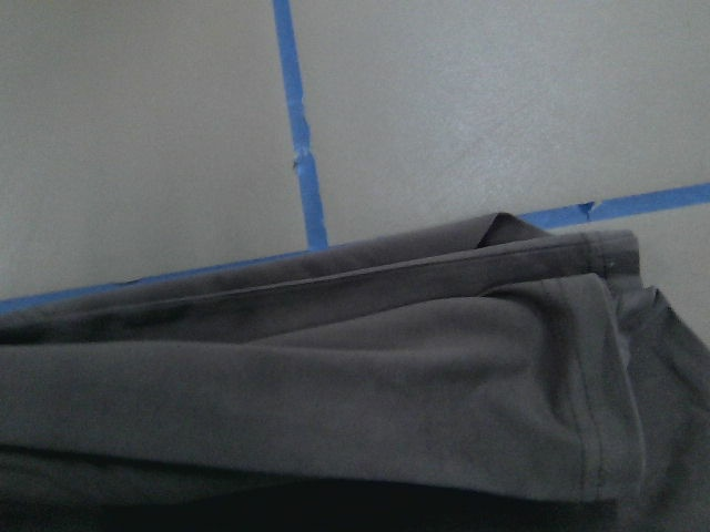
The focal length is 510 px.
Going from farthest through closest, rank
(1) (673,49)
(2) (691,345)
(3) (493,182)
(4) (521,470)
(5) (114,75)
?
1. (5) (114,75)
2. (1) (673,49)
3. (3) (493,182)
4. (2) (691,345)
5. (4) (521,470)

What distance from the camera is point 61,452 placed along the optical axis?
20.1 centimetres

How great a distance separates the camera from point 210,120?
282 mm

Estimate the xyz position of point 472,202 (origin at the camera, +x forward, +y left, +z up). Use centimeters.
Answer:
(25.2, -5.7, 3.0)

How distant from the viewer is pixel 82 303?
241mm

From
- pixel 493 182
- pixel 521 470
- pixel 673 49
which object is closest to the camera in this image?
pixel 521 470

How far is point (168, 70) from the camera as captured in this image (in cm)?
29.7

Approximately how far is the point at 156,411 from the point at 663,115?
27.6 centimetres

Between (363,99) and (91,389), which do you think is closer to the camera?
(91,389)

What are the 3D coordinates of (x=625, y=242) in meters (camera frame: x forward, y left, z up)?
(0.232, -0.121, 0.010)

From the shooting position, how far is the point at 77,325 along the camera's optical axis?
0.236 metres

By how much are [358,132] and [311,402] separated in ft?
0.482

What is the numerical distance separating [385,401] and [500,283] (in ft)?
0.254

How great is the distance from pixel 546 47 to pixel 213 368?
0.241 m

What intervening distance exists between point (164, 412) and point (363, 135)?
0.165 m

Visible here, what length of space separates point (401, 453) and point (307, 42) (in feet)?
0.756

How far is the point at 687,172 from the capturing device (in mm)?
249

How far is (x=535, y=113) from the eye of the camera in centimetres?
26.7

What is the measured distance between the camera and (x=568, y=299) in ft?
0.692

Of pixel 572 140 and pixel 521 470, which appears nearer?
pixel 521 470

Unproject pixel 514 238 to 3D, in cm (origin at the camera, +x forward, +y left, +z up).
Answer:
(23.8, -7.3, 1.2)

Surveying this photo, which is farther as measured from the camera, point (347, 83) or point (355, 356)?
point (347, 83)

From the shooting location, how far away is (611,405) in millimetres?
194
